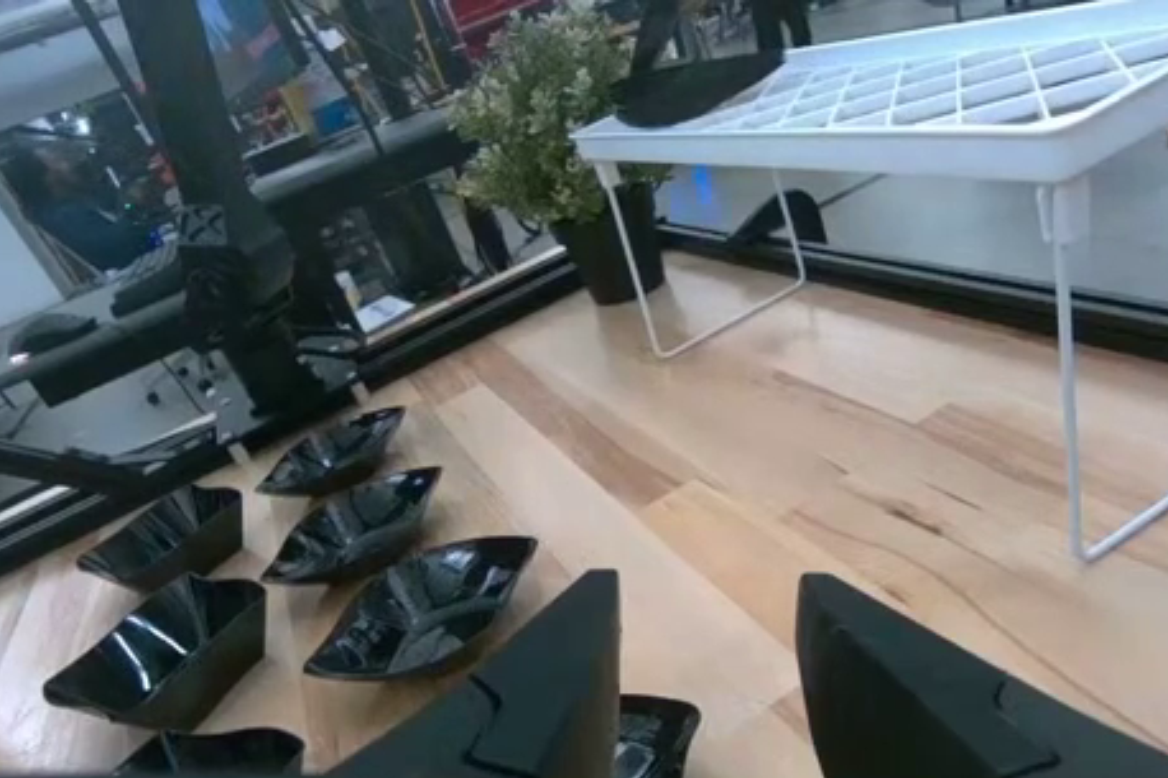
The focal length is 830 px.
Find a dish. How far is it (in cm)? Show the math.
Pixel: (422, 610)
Edges: (349, 680), (504, 536)
Apparent span = √((504 - 349)² + (680 - 536)²) = 212 px
Actual span ≈ 9.2 cm
Distance from the camera = focal length × actual span / apparent span = 830 × 9.2 / 212 = 36.0 cm
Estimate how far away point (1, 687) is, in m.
0.468
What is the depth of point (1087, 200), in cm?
23.1
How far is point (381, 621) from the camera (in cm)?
36.7
